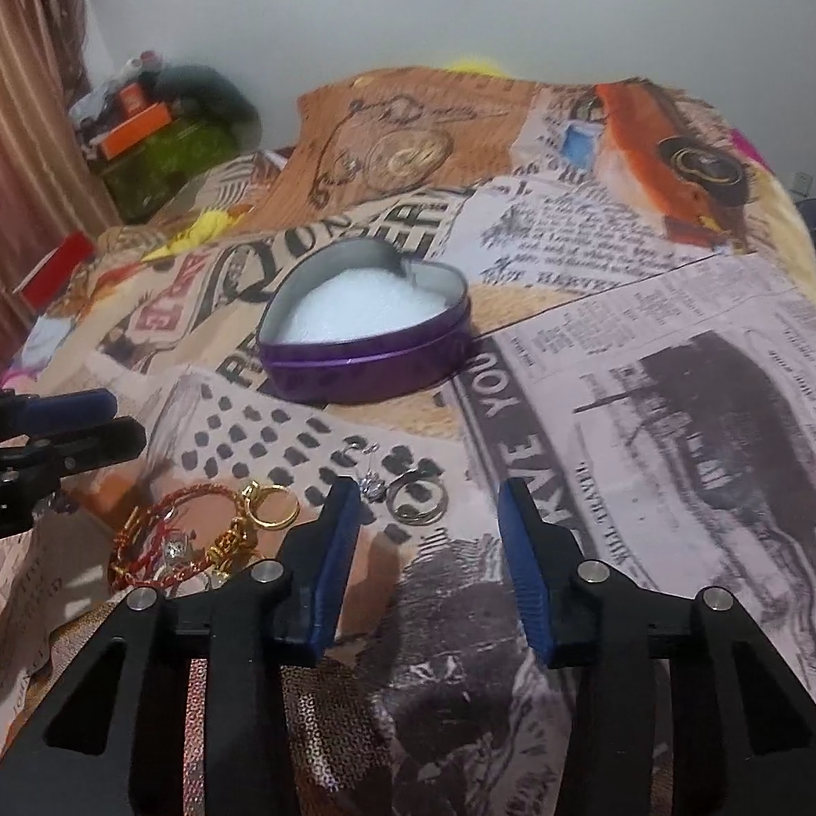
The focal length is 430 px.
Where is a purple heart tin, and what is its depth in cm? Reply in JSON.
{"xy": [381, 367], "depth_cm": 18.2}
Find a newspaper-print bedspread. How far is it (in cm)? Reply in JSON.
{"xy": [662, 373], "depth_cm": 17.1}
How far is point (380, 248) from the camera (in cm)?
23.3
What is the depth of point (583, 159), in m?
0.470
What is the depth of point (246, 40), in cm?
113.3
